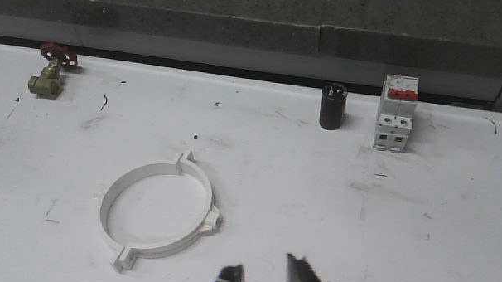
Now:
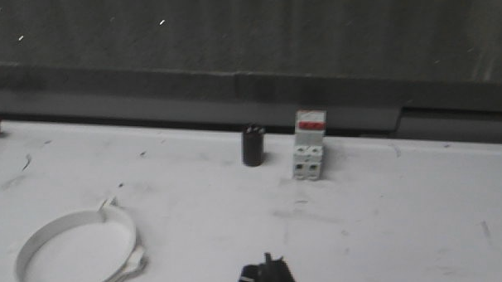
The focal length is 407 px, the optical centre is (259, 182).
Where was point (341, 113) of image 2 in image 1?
[435, 77]
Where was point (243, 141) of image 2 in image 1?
[324, 102]
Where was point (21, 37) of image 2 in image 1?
out of view
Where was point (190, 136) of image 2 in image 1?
[266, 88]
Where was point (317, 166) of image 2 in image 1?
[403, 138]
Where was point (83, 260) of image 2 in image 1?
[160, 212]
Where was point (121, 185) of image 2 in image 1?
[195, 137]
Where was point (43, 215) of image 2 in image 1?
[122, 161]
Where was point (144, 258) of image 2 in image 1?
[219, 218]
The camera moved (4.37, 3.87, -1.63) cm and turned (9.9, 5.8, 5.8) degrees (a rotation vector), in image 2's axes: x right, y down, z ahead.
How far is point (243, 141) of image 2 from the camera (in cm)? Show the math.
Match in image 1: (324, 102)
Lens distortion: small
Corrected for the turn = (324, 102) rotated by (-9.9, -5.8, -5.8) degrees = (277, 170)
Parallax in x = 277 - 243 = 34 px
Pixels from centre = 277 - 259 = 18 px
Depth = (focal length * move right - pixels from centre * move ahead) / parallax = (407 * 4.37 - 18 * (-1.63)) / 34 = (1778.59 - (-29.34)) / 34 = 1807.93 / 34 = 53.2 cm
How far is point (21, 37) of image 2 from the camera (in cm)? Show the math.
Match in image 1: out of view, so can't triangulate
Depth by eye ~ 62.7 cm
